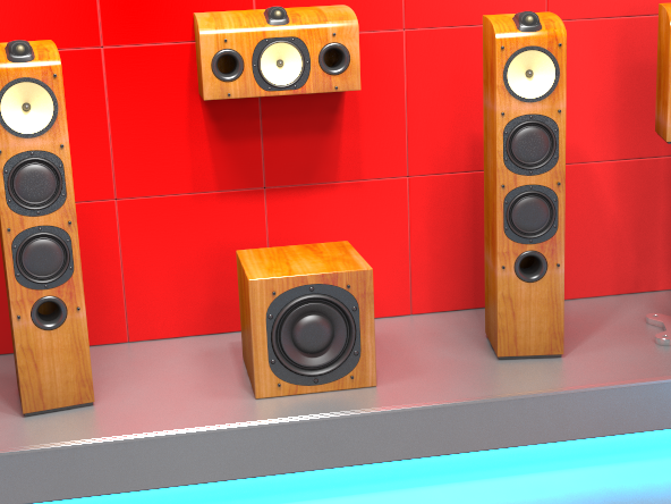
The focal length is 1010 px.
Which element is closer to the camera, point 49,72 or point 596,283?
point 49,72

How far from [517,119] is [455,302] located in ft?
2.89

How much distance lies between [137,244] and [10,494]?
988 millimetres

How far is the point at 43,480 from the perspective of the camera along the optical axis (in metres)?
2.66

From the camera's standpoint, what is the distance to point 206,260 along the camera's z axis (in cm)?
341

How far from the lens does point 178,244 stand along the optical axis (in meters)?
3.38

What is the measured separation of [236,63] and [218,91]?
10 cm

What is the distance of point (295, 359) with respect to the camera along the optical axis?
2.91m

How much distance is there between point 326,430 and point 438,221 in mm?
1039

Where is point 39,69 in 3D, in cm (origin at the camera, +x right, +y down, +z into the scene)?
(-79, -49, 264)

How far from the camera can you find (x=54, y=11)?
3.12 m

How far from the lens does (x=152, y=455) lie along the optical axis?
106 inches

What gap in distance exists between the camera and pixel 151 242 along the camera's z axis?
3.36 m

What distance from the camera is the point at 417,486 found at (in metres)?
2.91

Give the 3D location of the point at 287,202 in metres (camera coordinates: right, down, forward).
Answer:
(-0.16, -0.17, 3.42)

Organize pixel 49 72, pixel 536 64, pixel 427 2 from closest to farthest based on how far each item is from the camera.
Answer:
pixel 49 72, pixel 536 64, pixel 427 2

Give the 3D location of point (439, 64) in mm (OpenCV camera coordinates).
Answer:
(351, -636, 3407)

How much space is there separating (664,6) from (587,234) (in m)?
0.90

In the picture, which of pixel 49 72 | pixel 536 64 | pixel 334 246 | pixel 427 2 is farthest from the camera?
pixel 427 2

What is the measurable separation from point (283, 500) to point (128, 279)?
38.3 inches

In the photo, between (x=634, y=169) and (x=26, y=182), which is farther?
(x=634, y=169)

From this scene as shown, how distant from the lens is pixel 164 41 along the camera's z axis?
3213mm

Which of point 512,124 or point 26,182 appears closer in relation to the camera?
point 26,182
